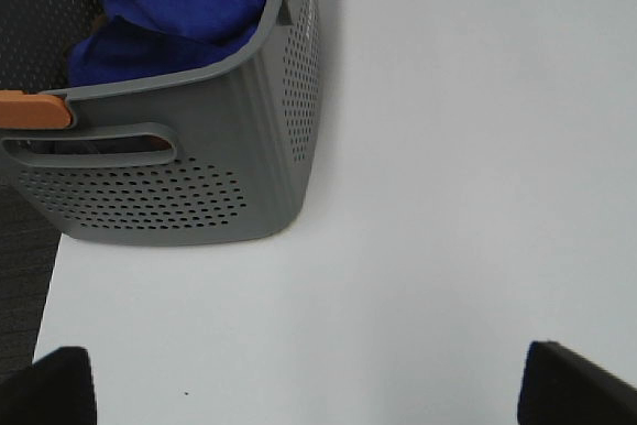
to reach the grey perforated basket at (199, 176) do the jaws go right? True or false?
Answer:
false
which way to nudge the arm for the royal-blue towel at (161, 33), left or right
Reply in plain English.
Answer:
With respect to the fingers, the royal-blue towel at (161, 33) is located on the left.
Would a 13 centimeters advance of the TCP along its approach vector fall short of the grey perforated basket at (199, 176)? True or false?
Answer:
true
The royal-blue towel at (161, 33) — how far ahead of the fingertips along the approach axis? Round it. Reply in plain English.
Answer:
Along the tool axis, the royal-blue towel at (161, 33) sits beyond the tool tip by 16 inches.
